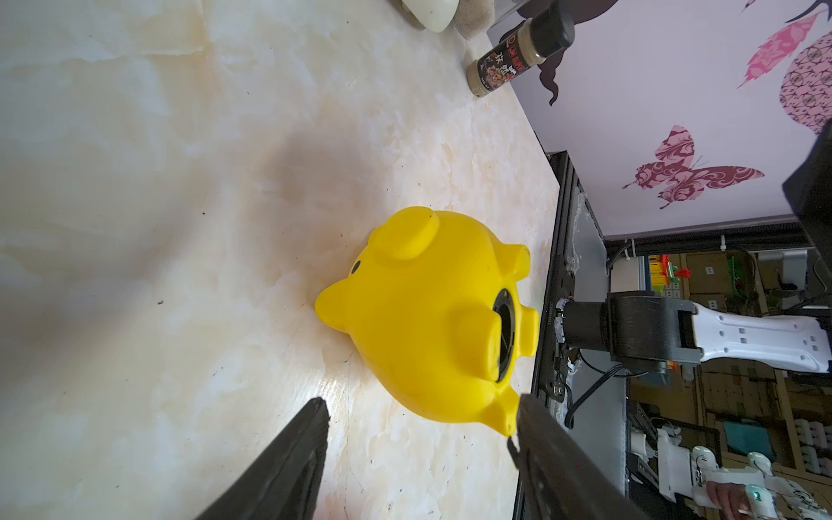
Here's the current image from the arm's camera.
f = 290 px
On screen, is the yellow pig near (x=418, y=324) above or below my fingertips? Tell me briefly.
In the picture, the yellow pig near (x=418, y=324) is above the fingertips.
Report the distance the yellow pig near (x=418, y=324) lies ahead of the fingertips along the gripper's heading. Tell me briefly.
4cm forward.
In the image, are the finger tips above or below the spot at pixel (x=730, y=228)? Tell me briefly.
The finger tips appear below the spot at pixel (x=730, y=228) in the image.
